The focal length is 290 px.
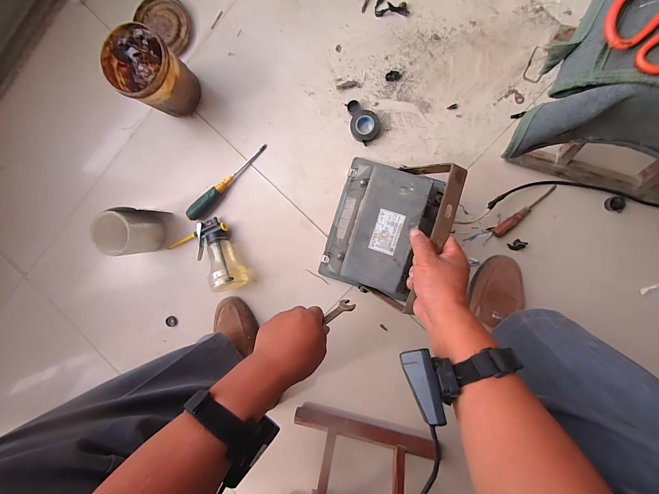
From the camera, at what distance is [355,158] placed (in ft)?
1.930

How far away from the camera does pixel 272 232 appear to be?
25.20 inches

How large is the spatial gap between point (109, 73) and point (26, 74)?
0.332 meters

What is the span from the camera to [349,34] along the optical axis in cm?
57.1

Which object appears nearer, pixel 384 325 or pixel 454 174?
pixel 454 174

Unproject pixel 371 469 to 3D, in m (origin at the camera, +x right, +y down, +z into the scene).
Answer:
(0.095, 0.511, 0.657)

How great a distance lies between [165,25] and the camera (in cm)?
59.2

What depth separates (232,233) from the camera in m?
0.641

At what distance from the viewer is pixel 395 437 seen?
592mm

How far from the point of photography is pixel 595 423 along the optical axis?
29.0 centimetres

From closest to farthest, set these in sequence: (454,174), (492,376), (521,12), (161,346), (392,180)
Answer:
1. (492,376)
2. (454,174)
3. (392,180)
4. (521,12)
5. (161,346)

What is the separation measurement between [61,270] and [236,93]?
688mm

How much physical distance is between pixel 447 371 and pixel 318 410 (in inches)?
17.72

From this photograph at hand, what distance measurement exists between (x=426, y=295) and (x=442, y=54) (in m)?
0.493

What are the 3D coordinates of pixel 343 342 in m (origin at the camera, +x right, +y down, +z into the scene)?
(0.031, 0.215, 0.648)

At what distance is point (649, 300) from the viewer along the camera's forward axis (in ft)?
1.806

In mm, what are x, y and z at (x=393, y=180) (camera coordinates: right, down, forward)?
(98, -102, 438)

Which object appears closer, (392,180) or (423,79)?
(392,180)

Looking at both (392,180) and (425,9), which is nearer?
(392,180)

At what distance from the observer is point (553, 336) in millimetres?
411

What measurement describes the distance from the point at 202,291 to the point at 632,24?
75.7 cm

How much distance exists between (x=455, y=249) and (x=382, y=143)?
30.8 cm

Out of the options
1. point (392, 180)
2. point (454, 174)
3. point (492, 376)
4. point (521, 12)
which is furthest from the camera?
point (521, 12)
